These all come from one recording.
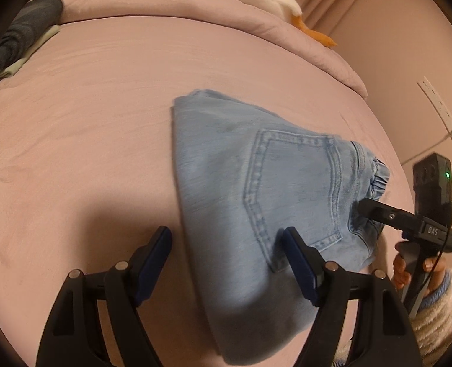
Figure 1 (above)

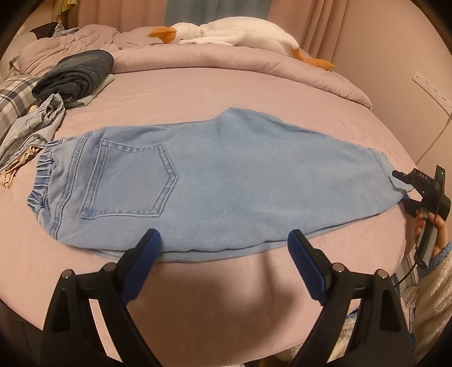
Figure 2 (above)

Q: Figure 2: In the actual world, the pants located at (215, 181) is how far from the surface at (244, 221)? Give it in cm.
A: Roughly 5.2 centimeters.
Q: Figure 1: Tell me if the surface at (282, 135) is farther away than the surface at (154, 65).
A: No.
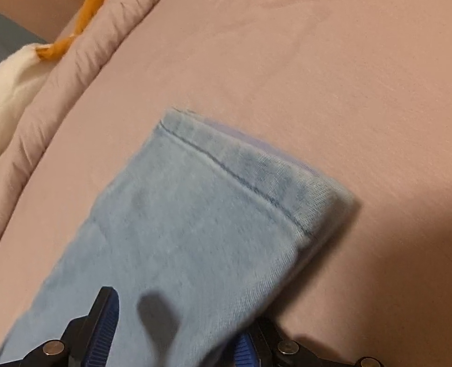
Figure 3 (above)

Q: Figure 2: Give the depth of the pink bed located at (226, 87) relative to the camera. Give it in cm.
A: That's 36.9 centimeters.
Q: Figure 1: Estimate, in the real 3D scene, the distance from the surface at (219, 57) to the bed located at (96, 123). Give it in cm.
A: roughly 20.6 centimeters
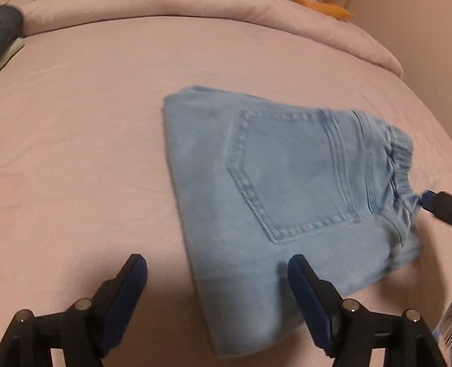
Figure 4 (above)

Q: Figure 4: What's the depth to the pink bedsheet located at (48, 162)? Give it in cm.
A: Close to 14.5 centimeters.
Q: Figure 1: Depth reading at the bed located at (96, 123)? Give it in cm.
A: Close to 11.5 centimeters.
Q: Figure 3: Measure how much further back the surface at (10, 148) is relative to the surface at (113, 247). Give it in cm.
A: Something like 30.2 centimeters.
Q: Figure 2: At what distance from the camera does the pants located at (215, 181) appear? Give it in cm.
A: Roughly 17.8 centimeters from the viewpoint.
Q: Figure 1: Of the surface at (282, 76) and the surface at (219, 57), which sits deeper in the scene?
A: The surface at (282, 76), by depth.
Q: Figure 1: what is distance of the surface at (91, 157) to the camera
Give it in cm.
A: I'd say 10.4 centimeters.
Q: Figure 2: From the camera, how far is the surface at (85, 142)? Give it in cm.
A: 13.2 centimeters or so.
